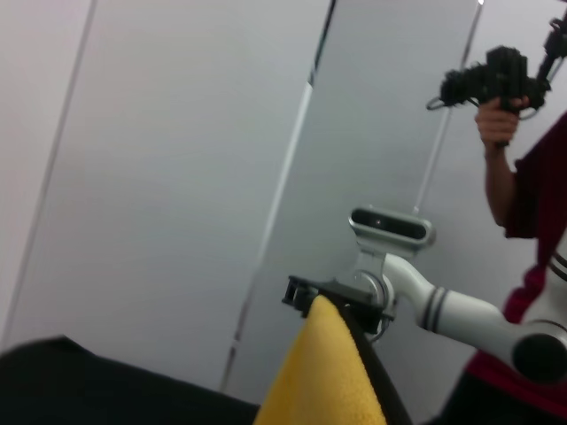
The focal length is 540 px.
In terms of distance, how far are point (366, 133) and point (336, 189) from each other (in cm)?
13.7

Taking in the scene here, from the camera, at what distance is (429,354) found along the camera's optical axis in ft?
3.60

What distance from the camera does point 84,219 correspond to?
2.903ft

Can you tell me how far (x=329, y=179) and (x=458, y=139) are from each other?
0.990ft

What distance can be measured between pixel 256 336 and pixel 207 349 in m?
0.11

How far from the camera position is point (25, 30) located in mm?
738

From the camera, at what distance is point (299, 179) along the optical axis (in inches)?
42.12

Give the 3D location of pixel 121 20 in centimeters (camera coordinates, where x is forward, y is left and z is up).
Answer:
(86.2, 24.6, 30.8)

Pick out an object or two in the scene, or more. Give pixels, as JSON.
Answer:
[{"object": "yellow towel", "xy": [323, 373]}]

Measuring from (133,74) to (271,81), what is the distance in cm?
22.6

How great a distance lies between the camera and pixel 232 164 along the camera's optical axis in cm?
92.3

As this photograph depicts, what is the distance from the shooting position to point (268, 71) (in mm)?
915

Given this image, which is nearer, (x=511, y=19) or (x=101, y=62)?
(x=101, y=62)

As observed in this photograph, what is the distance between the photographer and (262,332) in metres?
1.03

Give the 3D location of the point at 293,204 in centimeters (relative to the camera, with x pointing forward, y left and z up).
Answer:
(106.2, -3.2, 2.0)

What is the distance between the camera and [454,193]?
3.815 ft

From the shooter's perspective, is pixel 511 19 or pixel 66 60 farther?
pixel 511 19
